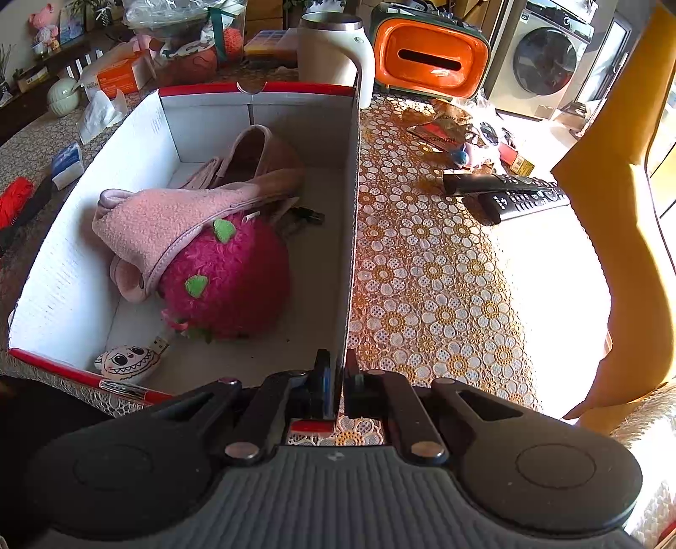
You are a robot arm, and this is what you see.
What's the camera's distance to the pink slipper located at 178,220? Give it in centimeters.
~18.6 centimetres
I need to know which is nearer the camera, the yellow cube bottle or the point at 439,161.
No yellow cube bottle in this image
